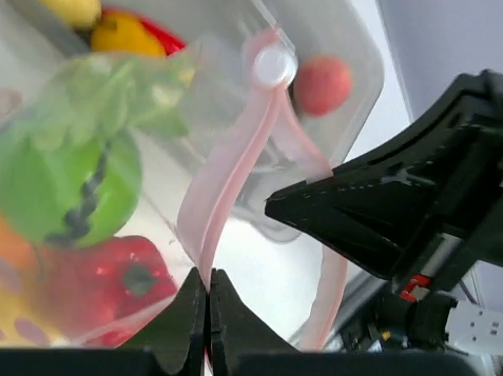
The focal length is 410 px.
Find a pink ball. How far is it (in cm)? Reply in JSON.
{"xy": [321, 83], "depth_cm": 52.8}
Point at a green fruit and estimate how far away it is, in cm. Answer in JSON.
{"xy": [62, 183], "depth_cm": 23.7}
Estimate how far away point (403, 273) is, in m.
0.21
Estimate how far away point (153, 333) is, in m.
0.09
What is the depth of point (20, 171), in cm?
23.8
